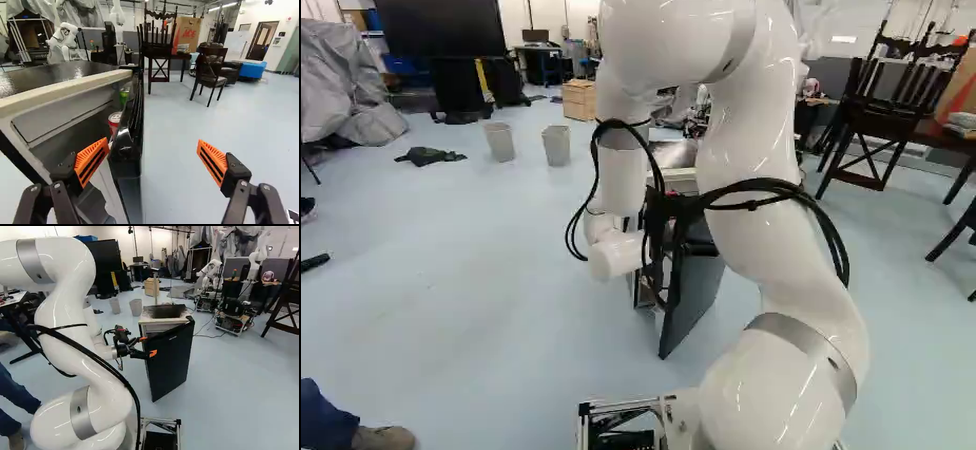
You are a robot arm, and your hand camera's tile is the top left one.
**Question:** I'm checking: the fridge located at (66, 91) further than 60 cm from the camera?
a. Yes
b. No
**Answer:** b

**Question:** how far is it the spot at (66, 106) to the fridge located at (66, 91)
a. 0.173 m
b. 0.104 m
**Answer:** b

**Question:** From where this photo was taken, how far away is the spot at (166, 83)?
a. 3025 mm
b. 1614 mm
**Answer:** a

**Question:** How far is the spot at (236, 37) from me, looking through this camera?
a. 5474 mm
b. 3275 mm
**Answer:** a

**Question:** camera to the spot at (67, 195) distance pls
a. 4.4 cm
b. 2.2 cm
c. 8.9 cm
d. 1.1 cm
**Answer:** c

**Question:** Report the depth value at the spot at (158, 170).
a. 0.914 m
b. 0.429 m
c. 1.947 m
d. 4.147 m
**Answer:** a

